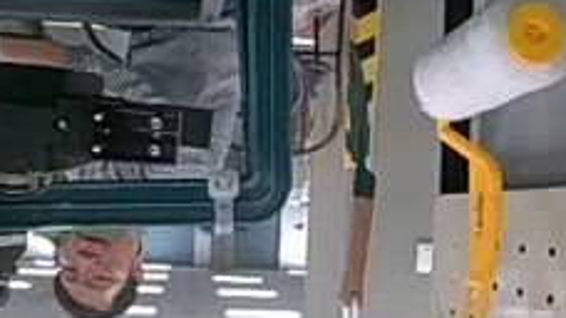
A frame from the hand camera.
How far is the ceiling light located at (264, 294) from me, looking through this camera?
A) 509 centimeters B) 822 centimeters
A

